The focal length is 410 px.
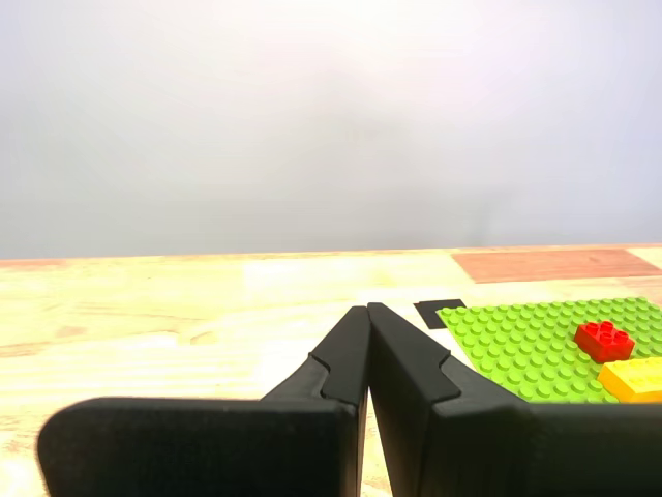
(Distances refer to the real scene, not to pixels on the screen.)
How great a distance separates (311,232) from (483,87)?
22.16 inches

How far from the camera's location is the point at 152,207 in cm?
99.1

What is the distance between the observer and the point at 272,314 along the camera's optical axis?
15.70 inches

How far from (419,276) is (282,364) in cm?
21.6

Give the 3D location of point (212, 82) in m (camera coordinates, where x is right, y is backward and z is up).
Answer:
(-0.254, -0.891, 0.364)

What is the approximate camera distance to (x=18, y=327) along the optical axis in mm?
360

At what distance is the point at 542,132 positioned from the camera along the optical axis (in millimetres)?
1071

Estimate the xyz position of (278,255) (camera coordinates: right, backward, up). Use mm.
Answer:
(-62, -512, -9)

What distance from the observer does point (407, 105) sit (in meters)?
0.985

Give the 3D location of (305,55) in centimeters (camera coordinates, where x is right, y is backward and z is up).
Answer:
(-5.0, -89.9, 42.6)

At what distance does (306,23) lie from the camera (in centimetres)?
87.2

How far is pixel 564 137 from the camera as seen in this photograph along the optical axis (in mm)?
1087

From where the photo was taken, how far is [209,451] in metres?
0.035

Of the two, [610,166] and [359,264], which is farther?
[610,166]

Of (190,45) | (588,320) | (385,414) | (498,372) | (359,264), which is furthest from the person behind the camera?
(190,45)

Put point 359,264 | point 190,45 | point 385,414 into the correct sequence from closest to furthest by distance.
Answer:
point 385,414 < point 359,264 < point 190,45

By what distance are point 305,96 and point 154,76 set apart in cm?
32.9

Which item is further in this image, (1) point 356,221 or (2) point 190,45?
(1) point 356,221

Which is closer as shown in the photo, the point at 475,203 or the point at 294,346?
the point at 294,346

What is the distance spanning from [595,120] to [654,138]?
0.207 meters

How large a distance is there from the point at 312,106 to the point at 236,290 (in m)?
0.643

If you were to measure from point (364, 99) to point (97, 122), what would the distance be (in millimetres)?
602

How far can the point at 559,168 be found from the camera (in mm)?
1126
